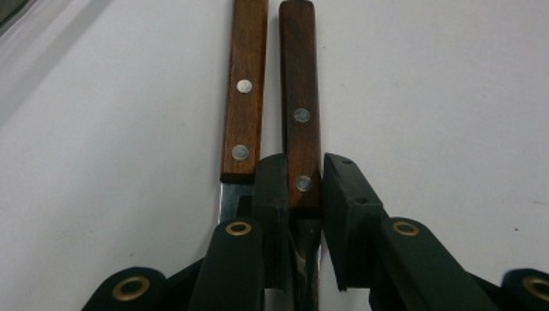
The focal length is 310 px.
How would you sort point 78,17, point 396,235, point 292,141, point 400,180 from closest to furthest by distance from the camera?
point 396,235, point 292,141, point 400,180, point 78,17

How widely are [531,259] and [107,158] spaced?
159mm

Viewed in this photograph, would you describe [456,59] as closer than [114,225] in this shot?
No

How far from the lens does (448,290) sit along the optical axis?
0.165 ft

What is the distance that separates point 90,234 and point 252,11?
107 millimetres

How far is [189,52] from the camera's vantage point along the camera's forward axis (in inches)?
5.39

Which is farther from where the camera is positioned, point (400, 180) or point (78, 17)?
point (78, 17)

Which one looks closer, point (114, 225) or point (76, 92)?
point (114, 225)

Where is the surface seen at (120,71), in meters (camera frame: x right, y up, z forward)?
(-0.066, 0.036, 0.131)

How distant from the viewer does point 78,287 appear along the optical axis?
0.10m

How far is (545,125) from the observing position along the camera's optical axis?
12.9cm

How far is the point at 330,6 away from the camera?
152 millimetres

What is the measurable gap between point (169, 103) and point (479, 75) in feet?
0.45

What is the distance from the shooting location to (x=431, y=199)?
11.4 cm

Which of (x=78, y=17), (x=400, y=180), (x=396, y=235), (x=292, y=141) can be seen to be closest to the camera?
(x=396, y=235)

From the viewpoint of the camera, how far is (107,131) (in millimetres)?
120

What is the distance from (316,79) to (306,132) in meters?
0.02

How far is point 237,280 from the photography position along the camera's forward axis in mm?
54

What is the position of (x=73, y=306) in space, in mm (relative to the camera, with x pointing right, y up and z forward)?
(-64, -48, 96)

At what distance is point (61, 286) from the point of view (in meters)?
0.10

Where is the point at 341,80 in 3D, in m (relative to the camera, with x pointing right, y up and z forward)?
(0.029, 0.033, 0.134)

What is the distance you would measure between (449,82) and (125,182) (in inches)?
5.60

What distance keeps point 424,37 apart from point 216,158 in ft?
0.38
